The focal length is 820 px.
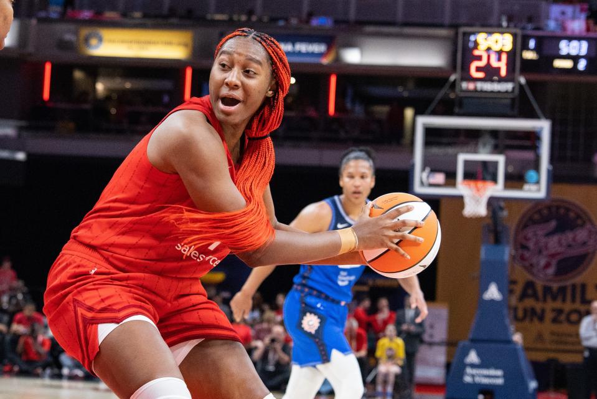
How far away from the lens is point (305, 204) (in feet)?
63.6

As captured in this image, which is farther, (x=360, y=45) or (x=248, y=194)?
(x=360, y=45)

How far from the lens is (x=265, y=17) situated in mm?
19516

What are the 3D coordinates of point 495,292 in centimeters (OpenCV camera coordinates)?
(270, 127, 1123)

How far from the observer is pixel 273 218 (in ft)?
11.7

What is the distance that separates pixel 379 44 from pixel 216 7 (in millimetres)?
4199

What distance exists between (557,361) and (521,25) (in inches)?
307

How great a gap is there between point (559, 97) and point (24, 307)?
1247 cm

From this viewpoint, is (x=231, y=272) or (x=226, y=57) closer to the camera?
(x=226, y=57)

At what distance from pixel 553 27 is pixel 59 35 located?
451 inches

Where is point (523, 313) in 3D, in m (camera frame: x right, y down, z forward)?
(4.64, 2.36, 16.86)

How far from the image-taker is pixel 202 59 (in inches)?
744

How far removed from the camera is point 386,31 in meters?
18.5

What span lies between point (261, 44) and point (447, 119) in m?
8.66

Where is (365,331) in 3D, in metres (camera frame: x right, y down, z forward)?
(1.07, 2.12, 13.18)

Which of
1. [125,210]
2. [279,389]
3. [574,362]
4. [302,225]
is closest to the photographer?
[125,210]

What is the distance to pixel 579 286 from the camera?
16.9 m

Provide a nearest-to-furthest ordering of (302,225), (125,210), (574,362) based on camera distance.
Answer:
(125,210) < (302,225) < (574,362)

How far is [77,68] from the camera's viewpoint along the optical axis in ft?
70.9

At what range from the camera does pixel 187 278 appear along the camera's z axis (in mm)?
3215

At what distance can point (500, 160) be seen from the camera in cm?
1130

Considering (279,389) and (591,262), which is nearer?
(279,389)

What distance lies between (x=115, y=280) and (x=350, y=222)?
3.03 m
